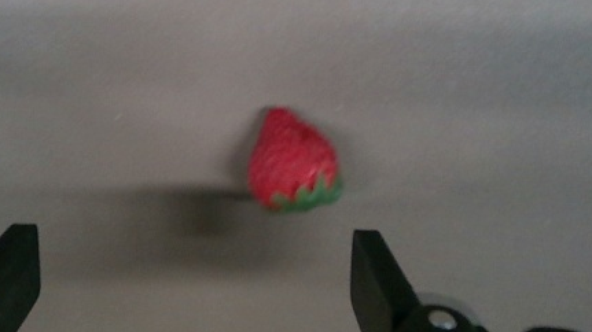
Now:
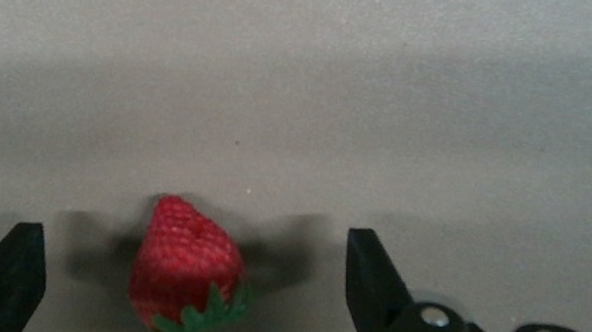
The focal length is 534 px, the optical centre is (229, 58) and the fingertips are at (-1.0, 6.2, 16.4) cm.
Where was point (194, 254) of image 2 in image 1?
[303, 150]
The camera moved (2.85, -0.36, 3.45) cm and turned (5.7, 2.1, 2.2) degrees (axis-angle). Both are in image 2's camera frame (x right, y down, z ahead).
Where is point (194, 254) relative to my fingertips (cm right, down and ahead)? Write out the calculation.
Same point in image 1: (303, 150)
Lens distortion: small
With the camera's turn undone = (303, 150) rotated by (-5.7, -2.1, -2.2) degrees = (289, 203)
Shift in x = 289 − 194 = 95 px
Pixels from centre = 289 − 229 = 60 px
Depth = (focal length × move right − pixels from centre × move ahead) ÷ shift = (534 × 2.85 − 60 × 3.45) ÷ 95 = (1521.9 − 207) ÷ 95 = 1314.9 ÷ 95 = 13.8 cm
Right of the camera = (x − centre x) × depth ÷ focal length = (194 − 229) × 13.8 ÷ 534 = -0.9 cm
Down from the camera = (y − centre y) × depth ÷ focal length = (254 − 58) × 13.8 ÷ 534 = 5.1 cm
Offset = (right, down, depth) − fingertips = (-0.9, 5.1, 13.8) − (-1.0, 6.2, 16.4) = (0.1, -1.1, -2.6) cm
Between the fingers? maybe
